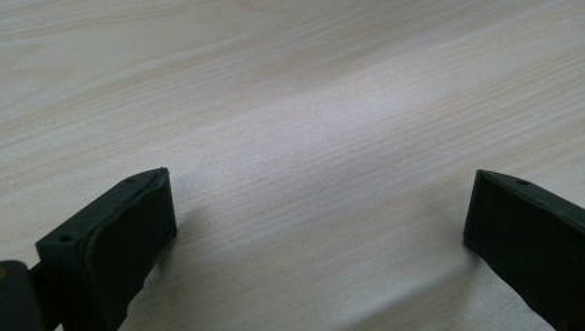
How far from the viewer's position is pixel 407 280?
0.303ft

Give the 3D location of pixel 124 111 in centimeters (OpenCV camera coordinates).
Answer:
(-6.7, -2.2, 12.0)

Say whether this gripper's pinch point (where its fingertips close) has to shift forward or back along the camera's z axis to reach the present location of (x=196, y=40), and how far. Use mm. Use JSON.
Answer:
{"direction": "forward", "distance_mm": 23}

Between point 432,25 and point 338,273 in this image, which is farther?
point 432,25

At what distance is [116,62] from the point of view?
0.429 ft

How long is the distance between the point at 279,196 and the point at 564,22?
159 mm

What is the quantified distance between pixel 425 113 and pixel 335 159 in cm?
4.2

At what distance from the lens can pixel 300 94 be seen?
0.12 meters

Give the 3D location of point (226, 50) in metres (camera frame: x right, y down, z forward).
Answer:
(-0.029, -0.052, 0.134)

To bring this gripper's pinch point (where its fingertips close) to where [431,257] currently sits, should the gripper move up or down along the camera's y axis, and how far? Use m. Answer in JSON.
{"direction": "down", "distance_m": 0.022}

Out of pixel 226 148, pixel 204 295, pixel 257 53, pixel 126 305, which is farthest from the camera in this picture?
pixel 257 53

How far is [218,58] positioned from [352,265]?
101mm

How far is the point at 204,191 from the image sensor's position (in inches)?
4.13

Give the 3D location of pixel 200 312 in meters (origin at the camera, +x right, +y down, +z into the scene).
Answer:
(-0.027, 0.044, 0.089)

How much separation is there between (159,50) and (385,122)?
0.10 meters

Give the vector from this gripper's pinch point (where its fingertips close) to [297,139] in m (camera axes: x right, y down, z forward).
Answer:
(-0.008, -0.017, 0.000)

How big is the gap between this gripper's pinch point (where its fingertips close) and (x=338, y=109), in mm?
32

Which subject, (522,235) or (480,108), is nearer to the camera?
(522,235)

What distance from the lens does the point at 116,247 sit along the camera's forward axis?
62mm

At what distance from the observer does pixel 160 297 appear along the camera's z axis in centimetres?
9.0

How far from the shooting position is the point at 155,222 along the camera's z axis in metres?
0.08

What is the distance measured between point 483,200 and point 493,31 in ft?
0.34

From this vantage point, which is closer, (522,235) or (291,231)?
(522,235)

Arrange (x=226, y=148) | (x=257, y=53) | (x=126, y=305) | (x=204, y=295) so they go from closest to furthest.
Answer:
(x=126, y=305)
(x=204, y=295)
(x=226, y=148)
(x=257, y=53)

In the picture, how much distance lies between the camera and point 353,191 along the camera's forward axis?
10.5cm

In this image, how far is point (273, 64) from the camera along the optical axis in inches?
5.12

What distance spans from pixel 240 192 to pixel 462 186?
0.08 m
